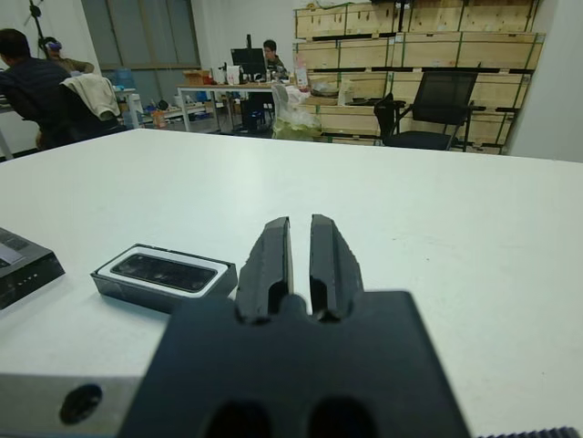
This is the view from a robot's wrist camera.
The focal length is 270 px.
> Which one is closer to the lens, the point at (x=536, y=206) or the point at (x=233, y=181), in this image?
the point at (x=536, y=206)
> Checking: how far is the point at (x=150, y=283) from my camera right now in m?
0.21 m
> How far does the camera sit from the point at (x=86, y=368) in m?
0.17 m
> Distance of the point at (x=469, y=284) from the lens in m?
0.23 m
